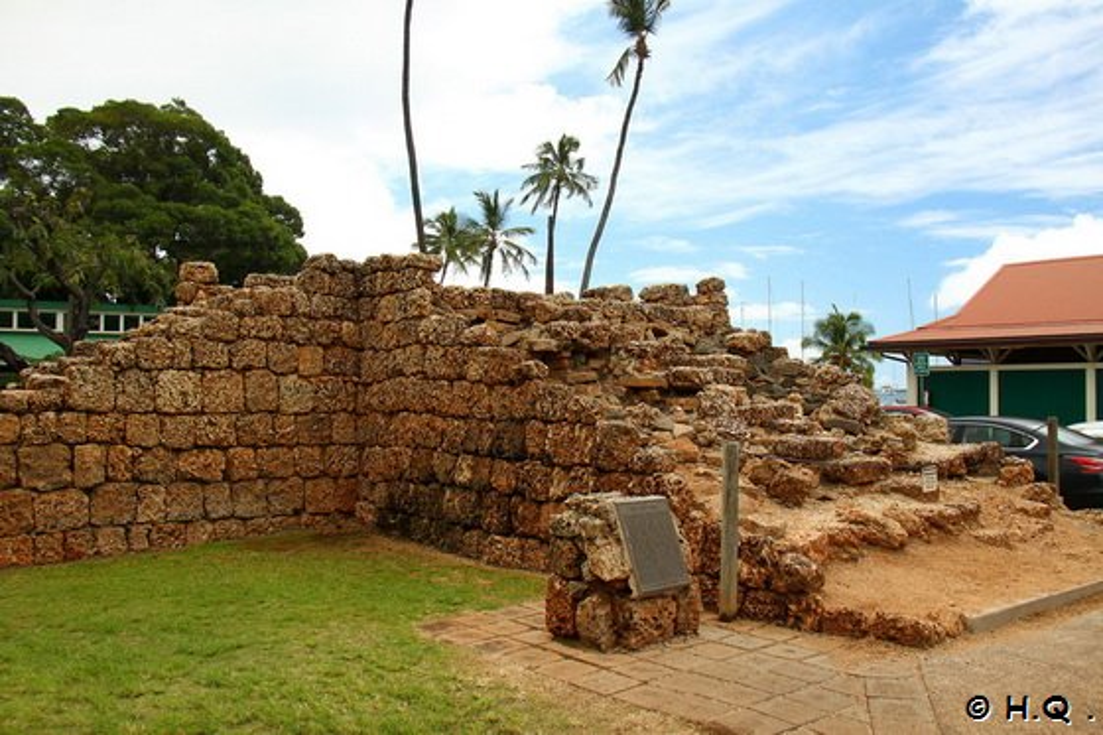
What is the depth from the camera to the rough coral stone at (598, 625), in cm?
675.4
